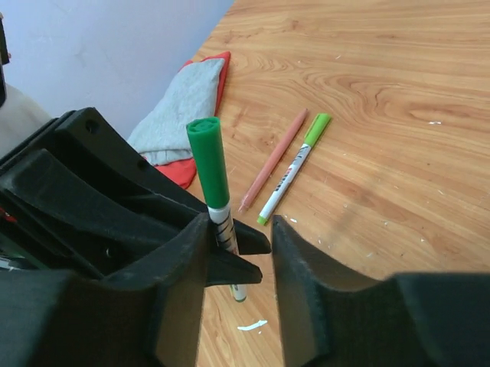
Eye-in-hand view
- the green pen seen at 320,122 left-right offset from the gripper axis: 0.091 meters to the right
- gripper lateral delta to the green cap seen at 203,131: 0.007 meters to the left
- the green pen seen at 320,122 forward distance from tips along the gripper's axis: 0.179 meters
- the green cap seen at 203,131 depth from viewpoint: 0.099 meters
